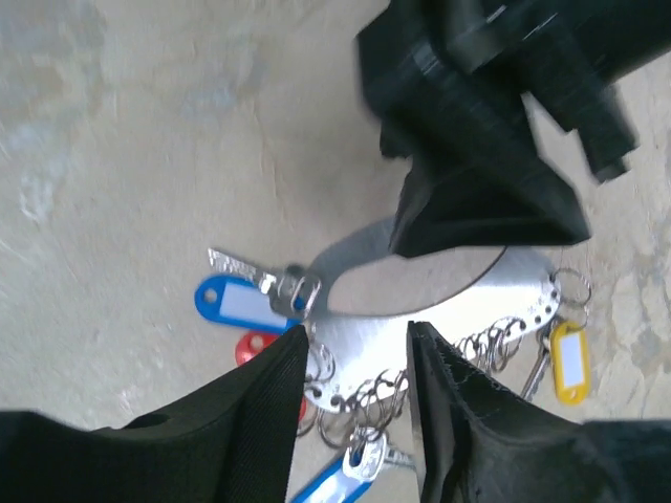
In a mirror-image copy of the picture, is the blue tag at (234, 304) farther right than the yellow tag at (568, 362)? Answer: yes
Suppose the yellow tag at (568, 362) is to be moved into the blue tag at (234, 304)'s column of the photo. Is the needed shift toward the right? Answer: no
